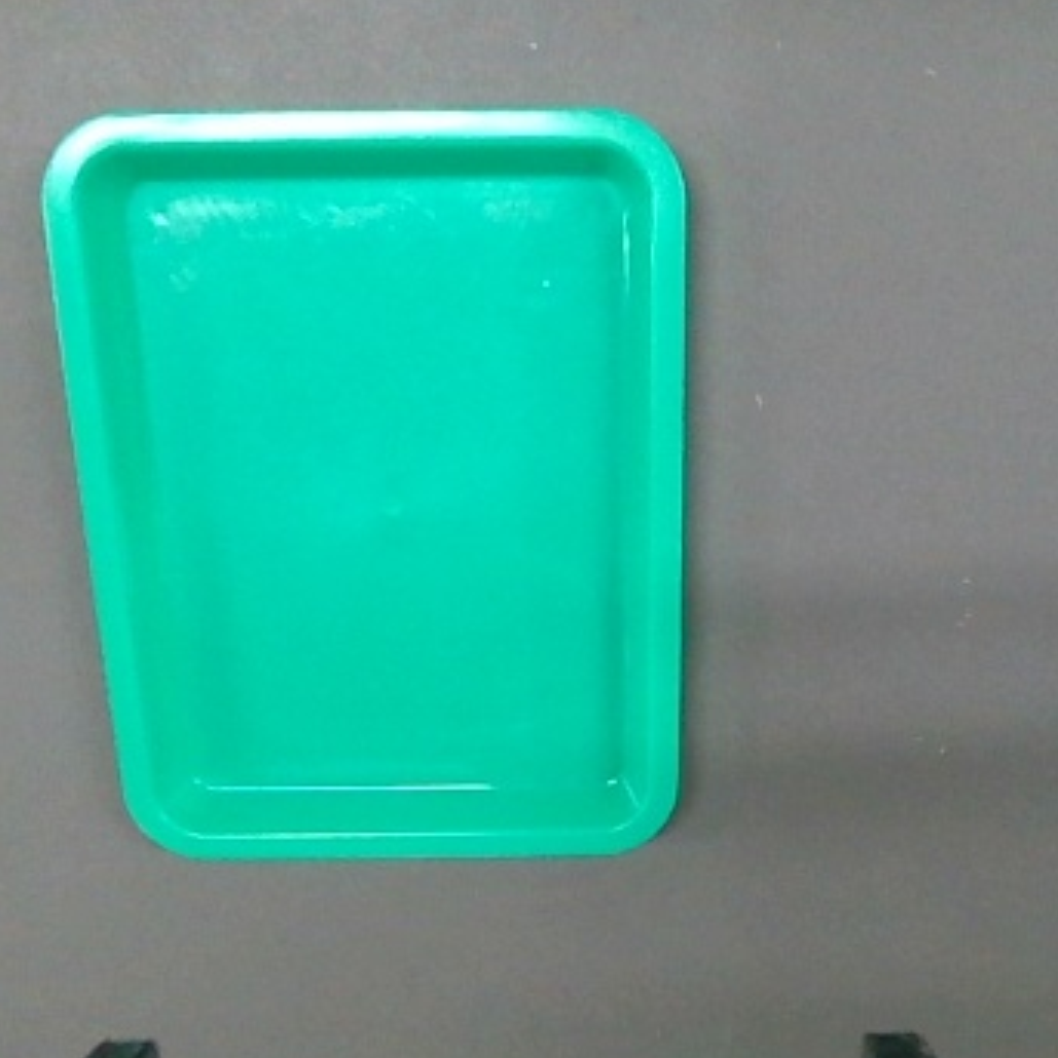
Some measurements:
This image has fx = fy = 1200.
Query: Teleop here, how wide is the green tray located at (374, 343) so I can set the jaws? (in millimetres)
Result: 263 millimetres
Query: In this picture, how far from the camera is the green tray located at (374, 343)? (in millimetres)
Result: 533 millimetres
